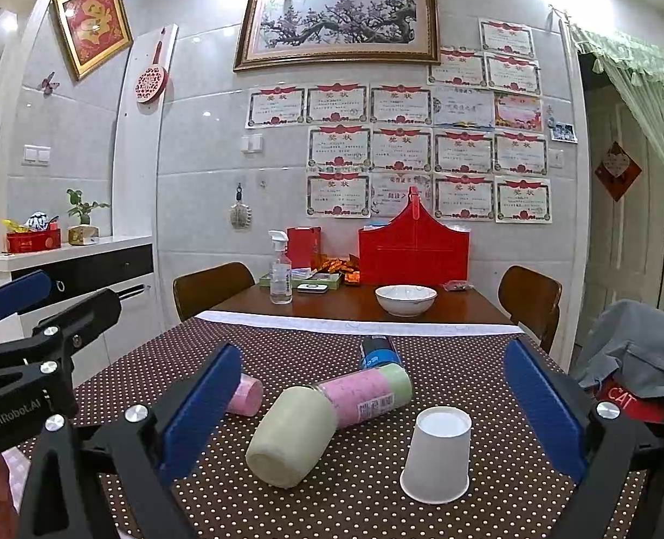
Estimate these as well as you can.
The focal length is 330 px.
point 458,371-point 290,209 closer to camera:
point 458,371
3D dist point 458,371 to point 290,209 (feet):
3.6
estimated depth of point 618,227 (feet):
5.4
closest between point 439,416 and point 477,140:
point 439,416
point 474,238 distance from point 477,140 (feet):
1.4
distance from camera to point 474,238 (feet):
4.4
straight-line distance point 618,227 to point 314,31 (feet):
7.4
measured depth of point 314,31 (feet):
4.2
